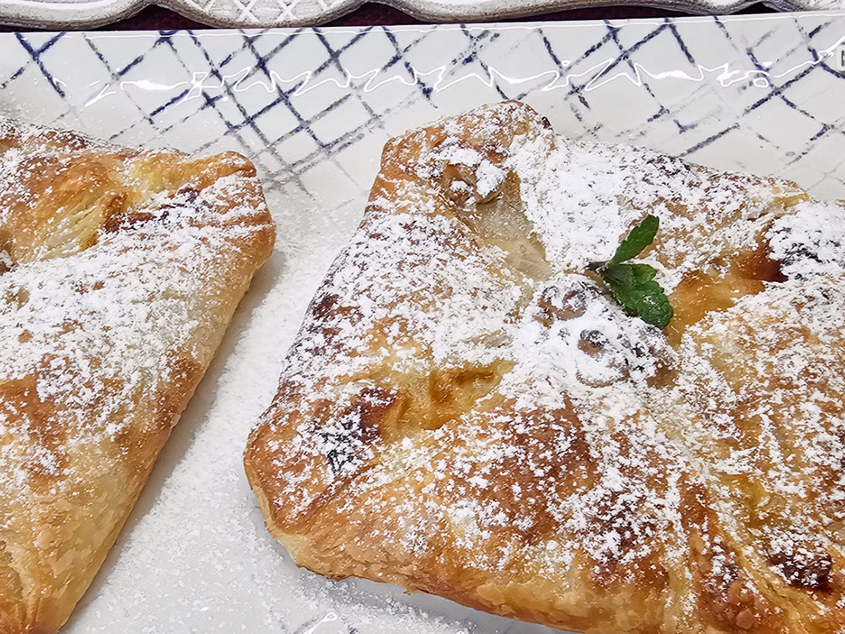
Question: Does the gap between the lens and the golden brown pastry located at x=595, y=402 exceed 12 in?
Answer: No

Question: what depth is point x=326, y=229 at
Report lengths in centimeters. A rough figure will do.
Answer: About 29 cm

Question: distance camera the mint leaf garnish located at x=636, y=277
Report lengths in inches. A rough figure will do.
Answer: About 10 in

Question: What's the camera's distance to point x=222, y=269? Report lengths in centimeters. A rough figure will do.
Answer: About 26 cm

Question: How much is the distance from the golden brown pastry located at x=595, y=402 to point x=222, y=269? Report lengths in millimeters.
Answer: About 82 mm

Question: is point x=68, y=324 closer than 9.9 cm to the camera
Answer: No

